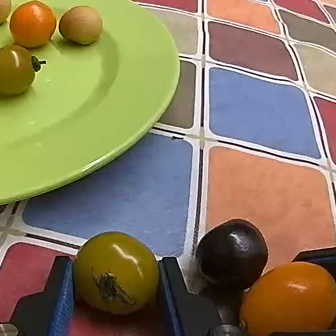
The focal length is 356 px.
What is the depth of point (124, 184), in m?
0.161
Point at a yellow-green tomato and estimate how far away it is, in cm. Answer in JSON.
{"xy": [117, 273], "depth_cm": 10.8}
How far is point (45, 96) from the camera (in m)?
0.190
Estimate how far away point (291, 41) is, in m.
0.268
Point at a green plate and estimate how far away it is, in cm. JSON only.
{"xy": [62, 178], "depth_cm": 13.5}
